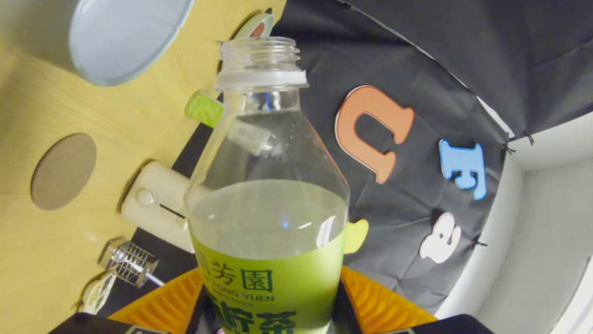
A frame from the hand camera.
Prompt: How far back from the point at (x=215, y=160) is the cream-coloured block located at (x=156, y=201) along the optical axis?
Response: about 317 mm

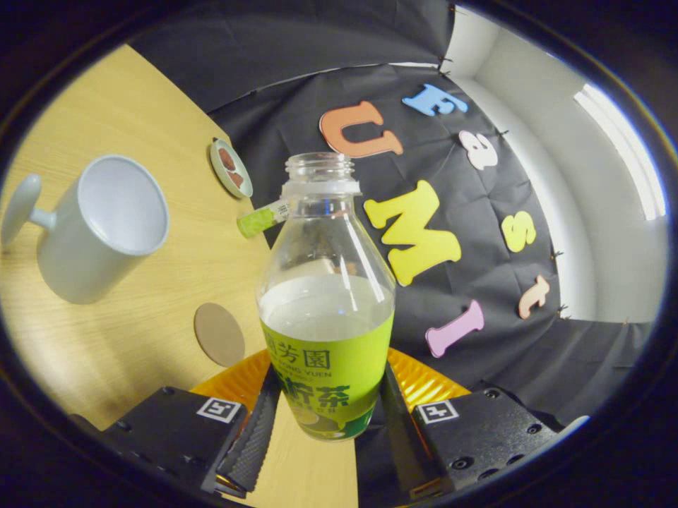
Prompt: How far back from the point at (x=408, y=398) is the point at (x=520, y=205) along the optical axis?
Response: about 755 mm

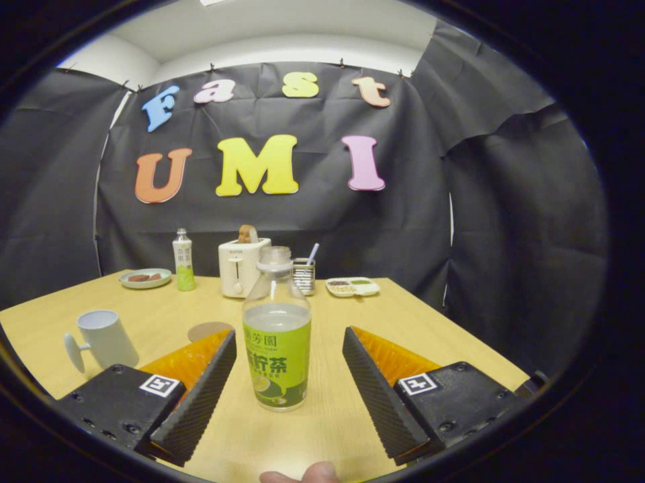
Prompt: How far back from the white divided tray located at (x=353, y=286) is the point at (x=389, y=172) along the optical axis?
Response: about 236 mm

